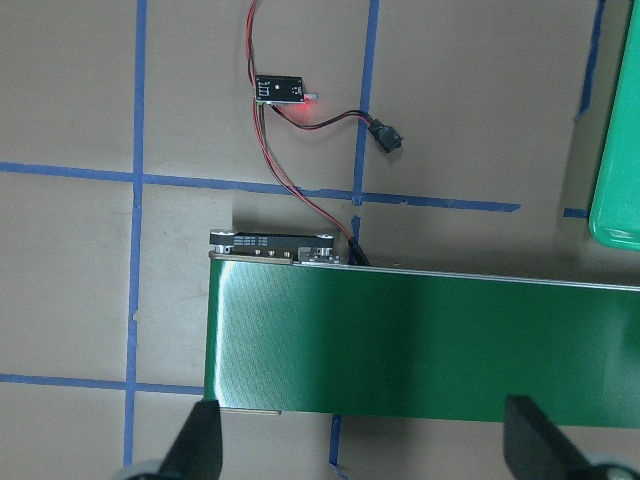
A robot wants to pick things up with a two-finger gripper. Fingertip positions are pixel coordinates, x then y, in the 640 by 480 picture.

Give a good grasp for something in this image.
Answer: [[368, 146], [396, 119]]

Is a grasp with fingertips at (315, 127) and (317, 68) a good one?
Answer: No

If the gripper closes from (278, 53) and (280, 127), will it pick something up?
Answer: Yes

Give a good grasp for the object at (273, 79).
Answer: [[279, 64], [281, 116]]

